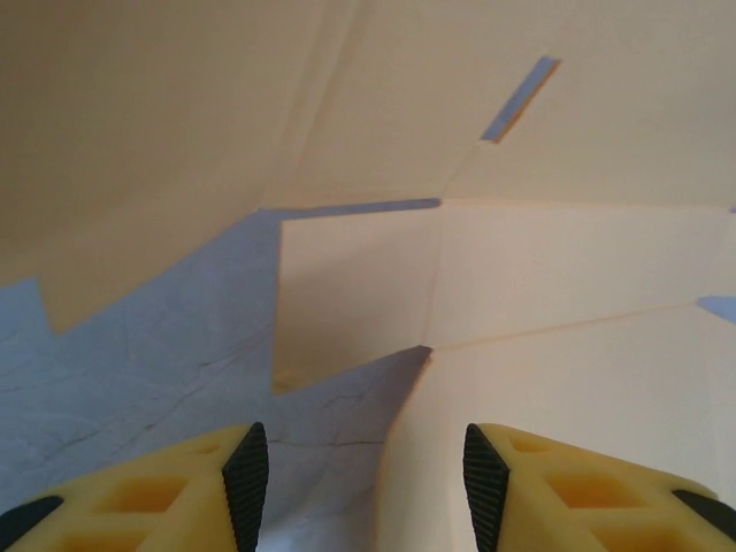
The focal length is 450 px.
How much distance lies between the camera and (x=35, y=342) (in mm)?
94

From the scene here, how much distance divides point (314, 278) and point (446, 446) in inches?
2.51

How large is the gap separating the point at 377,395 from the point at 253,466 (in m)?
0.049

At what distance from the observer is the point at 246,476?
0.080m

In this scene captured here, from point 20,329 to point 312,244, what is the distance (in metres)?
0.067

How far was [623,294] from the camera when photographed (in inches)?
6.47

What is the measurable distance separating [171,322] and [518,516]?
83 mm

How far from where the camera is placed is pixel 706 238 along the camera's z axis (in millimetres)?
178

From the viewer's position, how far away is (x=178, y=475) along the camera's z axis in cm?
7.0

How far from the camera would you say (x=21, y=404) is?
9.2 centimetres

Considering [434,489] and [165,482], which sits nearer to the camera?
[165,482]

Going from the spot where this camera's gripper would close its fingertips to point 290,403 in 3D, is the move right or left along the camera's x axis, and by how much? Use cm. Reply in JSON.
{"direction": "left", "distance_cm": 1.9}

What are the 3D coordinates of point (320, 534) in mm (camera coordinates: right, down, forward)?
(-10, 65, 114)

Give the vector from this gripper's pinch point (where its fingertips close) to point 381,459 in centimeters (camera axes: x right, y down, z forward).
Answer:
(0.5, 1.5, 3.1)

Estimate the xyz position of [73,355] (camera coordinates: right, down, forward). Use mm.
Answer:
(-62, 17, 97)

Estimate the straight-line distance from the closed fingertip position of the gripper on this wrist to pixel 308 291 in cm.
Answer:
4.3

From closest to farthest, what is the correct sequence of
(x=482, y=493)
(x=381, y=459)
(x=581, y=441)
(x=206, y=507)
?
(x=206, y=507)
(x=482, y=493)
(x=381, y=459)
(x=581, y=441)

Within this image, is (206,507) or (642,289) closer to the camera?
(206,507)

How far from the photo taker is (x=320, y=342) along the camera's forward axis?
0.120m

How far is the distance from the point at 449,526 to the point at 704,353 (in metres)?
0.140

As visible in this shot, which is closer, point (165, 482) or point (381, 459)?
point (165, 482)

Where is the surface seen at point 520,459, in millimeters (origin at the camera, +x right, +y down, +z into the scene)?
(26, 29, 72)

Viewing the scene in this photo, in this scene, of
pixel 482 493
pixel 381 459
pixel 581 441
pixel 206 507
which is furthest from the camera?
pixel 581 441

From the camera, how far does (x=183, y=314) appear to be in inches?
4.22

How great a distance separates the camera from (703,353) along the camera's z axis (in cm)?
18.9

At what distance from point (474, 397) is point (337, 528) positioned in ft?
0.179

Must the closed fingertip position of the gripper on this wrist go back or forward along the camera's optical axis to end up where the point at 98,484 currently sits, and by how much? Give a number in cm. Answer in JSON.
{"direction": "back", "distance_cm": 2.7}
